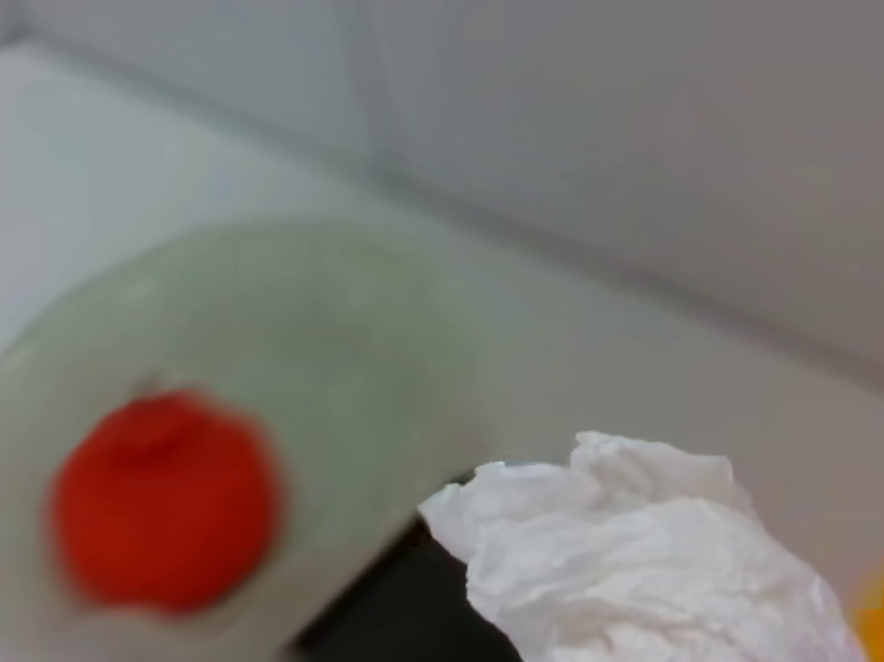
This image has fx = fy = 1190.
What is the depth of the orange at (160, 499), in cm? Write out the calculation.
Actual span ≈ 8.5 cm
Endpoints: (54, 485), (276, 516)
Apparent span = √((276 − 54)² + (516 − 485)²) = 224 px
Depth = focal length × actual span ÷ apparent span = 1190 × 8.5 ÷ 224 = 45.2 cm
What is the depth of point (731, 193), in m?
0.492
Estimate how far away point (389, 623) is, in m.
0.331
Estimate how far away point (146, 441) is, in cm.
44.4
